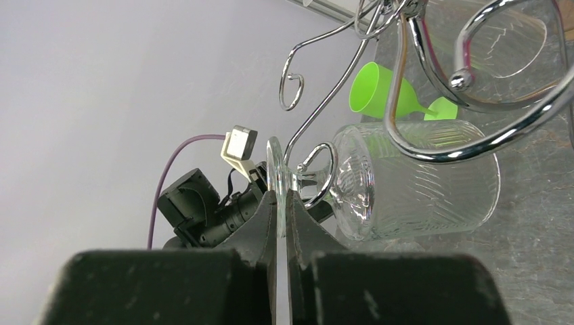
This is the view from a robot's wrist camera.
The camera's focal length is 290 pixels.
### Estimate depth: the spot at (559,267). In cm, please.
31.2 cm.

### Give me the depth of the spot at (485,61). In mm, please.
463 mm.

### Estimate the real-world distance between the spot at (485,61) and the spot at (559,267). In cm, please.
31.4 cm.

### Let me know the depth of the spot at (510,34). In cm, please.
43.3 cm.

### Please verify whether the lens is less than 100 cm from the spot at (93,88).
Yes.

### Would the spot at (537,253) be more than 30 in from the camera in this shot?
No.

